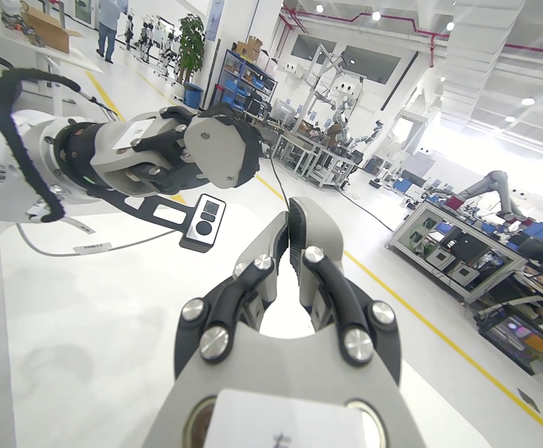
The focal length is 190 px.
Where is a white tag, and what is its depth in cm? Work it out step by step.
Position in the image: (246, 419)
Endpoints: (212, 418), (362, 418)
Apparent size = 362 - 212 = 150 px
Physical size ≈ 3.5 cm
Distance from the camera = focal length * physical size / apparent size = 190 * 3.5 / 150 = 4.4 cm
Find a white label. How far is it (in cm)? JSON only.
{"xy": [138, 128], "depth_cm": 15.3}
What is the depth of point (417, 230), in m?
2.920
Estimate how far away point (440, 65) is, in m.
4.659
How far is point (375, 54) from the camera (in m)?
5.481
